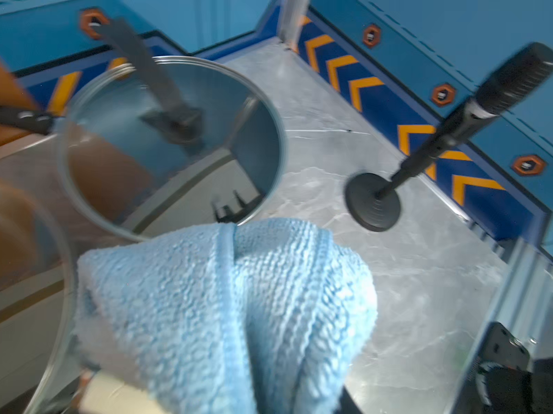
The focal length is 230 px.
- Please tell me whether point (539, 253) or point (109, 105) is farther from the camera.
- Point (539, 253), by depth.
- What distance is point (455, 273) from the camera at in mm?
- Looks like 451 mm.
- What's the distance to point (2, 228) from the camera position in mm?
- 269 mm.
- How much more distant than point (506, 394) is point (418, 197) in mm?
- About 170 mm.
